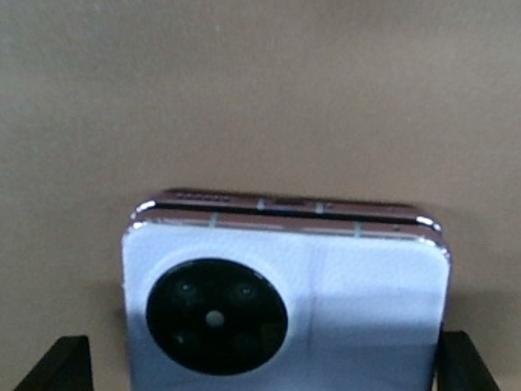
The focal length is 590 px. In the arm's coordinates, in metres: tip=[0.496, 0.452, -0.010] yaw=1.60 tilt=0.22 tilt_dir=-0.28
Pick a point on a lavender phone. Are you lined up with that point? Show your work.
Lavender phone: pixel (287, 356)
Where the gripper would land: (265, 343)
Offset right in the image ≈ 0.009 m
Offset up in the image ≈ 0.018 m (measured in the arm's xy plane; from this camera angle, the point appears below the landing spot)
Image right, in the arm's axes = (cos(yaw), sin(yaw)) = (cos(1.60), sin(1.60)) = (-0.029, 1.000)
Image up, in the arm's axes = (-sin(yaw), cos(yaw)) = (-1.000, -0.029)
Move = offset right × image right + offset up × image up = 0.009 × (-0.029, 1.000) + 0.018 × (-1.000, -0.029) = (-0.018, 0.008) m
Target = tip + move = (0.496, 0.452) + (-0.018, 0.008) = (0.478, 0.460) m
Length of the move = √((-0.018)² + 0.008²) = 0.01970 m
Lined up (within 0.02 m)? 0.01970 < 0.02, so yes
